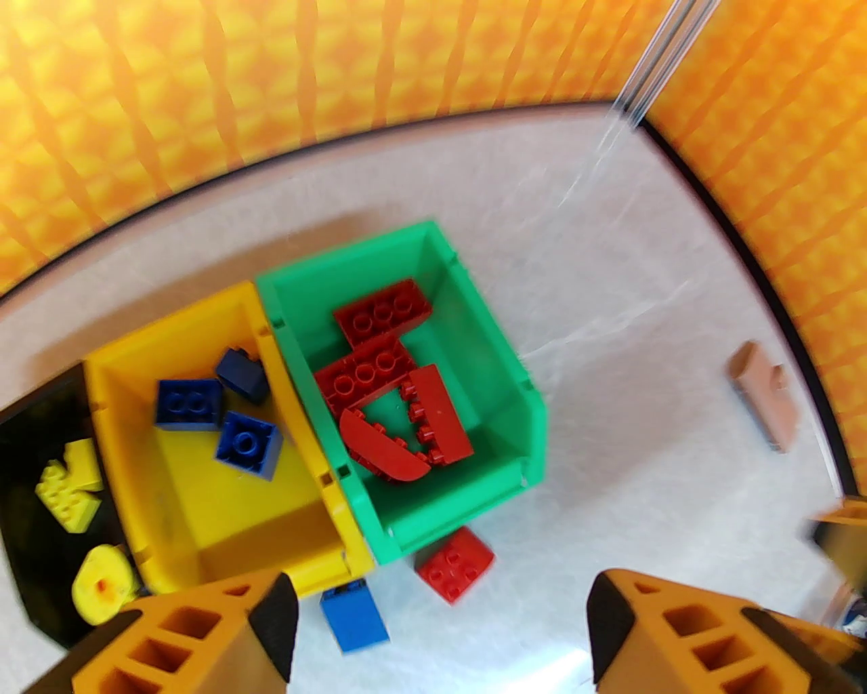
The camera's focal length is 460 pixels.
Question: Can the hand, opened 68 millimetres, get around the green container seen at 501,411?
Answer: No.

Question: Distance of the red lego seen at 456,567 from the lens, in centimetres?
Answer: The depth is 26.9 centimetres.

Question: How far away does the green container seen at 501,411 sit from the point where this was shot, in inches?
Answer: Its depth is about 11.2 inches.

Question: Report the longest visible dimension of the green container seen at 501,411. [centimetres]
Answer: My estimate is 18.2 centimetres.

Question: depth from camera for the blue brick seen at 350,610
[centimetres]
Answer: Somewhere near 23.8 centimetres.

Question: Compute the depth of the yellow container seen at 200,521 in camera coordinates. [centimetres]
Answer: I'd estimate 26.2 centimetres.

